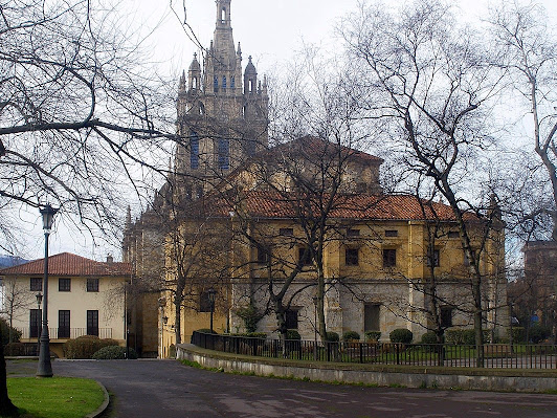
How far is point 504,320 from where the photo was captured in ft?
156

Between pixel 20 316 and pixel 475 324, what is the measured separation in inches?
1934

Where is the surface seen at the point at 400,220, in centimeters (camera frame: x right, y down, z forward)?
(858, 81, 4857)

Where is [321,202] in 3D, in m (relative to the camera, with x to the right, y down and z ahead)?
(1.38, -0.20, 22.01)

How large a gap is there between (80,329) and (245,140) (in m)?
55.3

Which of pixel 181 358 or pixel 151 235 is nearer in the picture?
pixel 181 358

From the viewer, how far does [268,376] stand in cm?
2121

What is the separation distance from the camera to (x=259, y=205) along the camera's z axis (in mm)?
28934

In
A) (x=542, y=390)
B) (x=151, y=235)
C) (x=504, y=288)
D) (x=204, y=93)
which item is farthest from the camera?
(x=504, y=288)

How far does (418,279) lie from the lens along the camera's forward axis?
46.7 metres

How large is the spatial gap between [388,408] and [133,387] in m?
7.63

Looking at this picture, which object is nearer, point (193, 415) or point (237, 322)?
point (193, 415)

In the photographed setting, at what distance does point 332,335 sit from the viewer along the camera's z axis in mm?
43495

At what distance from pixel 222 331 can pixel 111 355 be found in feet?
24.6

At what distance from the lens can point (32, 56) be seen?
1007cm

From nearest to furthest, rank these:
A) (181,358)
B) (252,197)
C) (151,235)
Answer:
(252,197) → (181,358) → (151,235)

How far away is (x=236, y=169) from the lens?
17.4 m

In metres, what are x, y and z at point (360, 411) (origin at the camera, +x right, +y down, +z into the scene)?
(1.61, 3.96, 13.51)

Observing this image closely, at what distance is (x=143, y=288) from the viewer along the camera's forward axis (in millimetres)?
42343

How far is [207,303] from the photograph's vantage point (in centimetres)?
4300

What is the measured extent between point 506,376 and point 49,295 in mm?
50939

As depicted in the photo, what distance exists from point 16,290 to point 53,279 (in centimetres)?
507

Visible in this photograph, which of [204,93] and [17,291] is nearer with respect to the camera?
[204,93]
